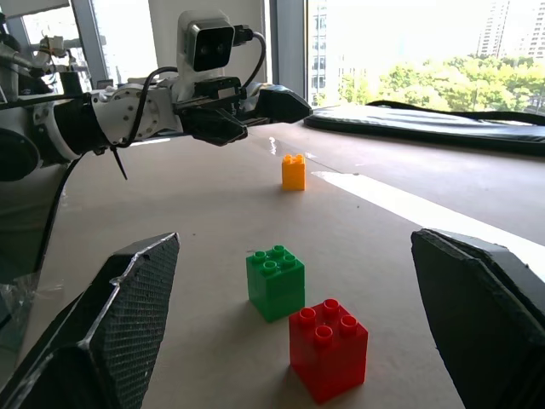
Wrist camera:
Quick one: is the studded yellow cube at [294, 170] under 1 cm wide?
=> Nope
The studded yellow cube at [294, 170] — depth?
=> Roughly 0.443 m
